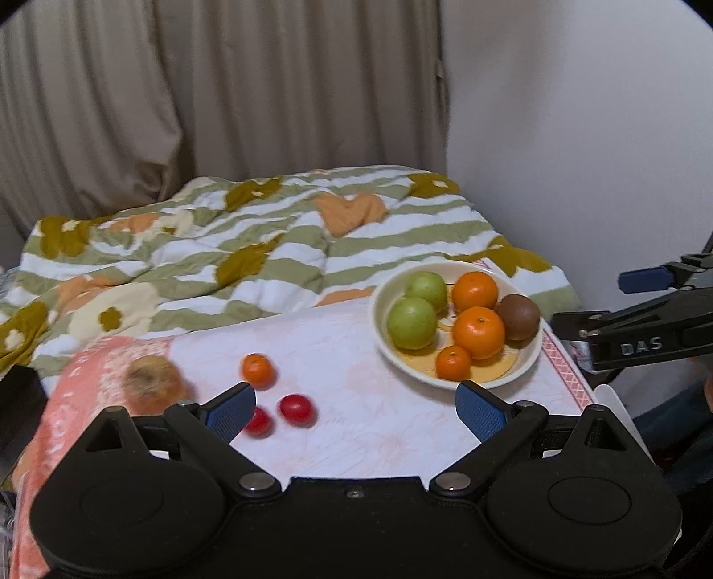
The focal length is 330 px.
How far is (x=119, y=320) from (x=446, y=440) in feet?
2.55

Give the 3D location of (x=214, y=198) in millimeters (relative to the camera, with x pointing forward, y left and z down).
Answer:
(1077, 508, -404)

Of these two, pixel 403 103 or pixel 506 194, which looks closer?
pixel 506 194

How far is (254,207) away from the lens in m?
1.05

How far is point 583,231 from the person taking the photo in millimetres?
714

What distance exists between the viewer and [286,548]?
44 millimetres

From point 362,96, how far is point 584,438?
1.47 m

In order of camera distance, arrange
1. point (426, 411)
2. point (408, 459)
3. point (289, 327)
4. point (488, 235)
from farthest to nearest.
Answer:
point (488, 235) > point (289, 327) > point (426, 411) > point (408, 459)

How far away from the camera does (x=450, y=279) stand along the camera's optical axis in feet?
1.42

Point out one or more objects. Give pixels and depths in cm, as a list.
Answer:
- small tangerine (257, 370): 32.7 cm
- pale cloth (357, 356): 36.5 cm
- kiwi (518, 316): 33.2 cm
- blurred brownish apple (149, 388): 27.3 cm

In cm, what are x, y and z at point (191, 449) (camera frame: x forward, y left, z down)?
(7.3, 4.2, 3.6)

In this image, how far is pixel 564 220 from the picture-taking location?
773 mm

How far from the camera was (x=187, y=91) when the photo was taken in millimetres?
974

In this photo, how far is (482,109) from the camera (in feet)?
3.16

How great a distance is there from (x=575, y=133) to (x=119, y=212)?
1.65 meters

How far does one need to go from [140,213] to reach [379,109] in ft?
3.58

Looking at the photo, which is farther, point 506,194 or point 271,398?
point 506,194

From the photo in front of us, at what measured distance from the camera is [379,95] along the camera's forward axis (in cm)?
122.6
